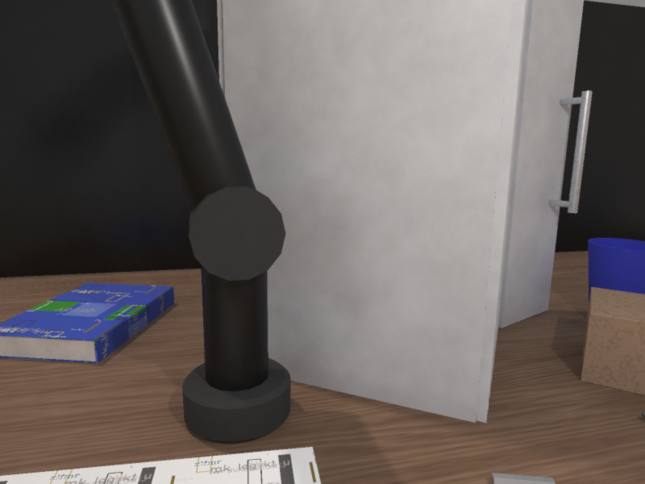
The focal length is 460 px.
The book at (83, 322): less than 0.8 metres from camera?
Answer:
Yep.
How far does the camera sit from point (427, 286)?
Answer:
0.376 metres.
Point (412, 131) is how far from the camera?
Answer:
0.359 metres.
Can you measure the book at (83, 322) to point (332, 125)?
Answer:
0.364 metres.
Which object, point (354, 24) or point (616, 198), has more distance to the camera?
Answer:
Point (616, 198).
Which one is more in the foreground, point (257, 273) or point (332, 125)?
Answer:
Point (257, 273).
